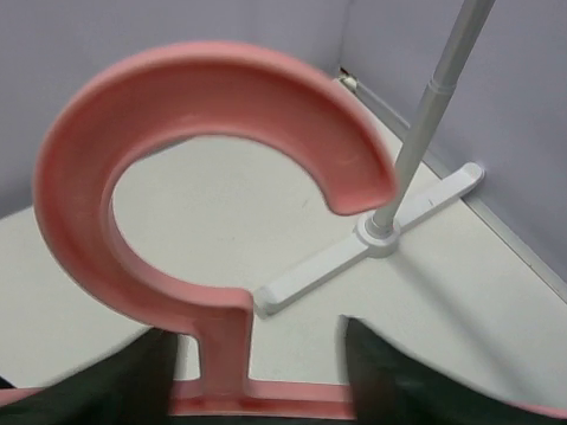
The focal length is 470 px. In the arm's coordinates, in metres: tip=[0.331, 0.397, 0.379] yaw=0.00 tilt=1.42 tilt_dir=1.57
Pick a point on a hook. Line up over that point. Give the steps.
Hook: at (216, 91)
Going straight down, the gripper lands at: (258, 326)
Error right in the image ≈ -0.006 m
Error up in the image ≈ -0.006 m, after correcting for the viewing angle (in raw pixels, the point is above the landing spot)
Image right, in the arm's axes = (cos(yaw), sin(yaw)) = (cos(0.00), sin(0.00)) = (1.000, 0.000)
Image up, in the arm's axes = (-sin(yaw), cos(yaw)) = (0.000, 1.000)
Move = error right × image right + error up × image up = -0.006 × (1.000, 0.000) + (-0.006) × (0.000, 1.000) = (-0.006, -0.006) m
Target = tip + move = (0.331, 0.397) + (-0.006, -0.006) = (0.325, 0.391) m
Length of the move = √((-0.006)² + (-0.006)²) = 0.008 m
Lined up already (within 0.02 m)? 0.008 < 0.02, so yes
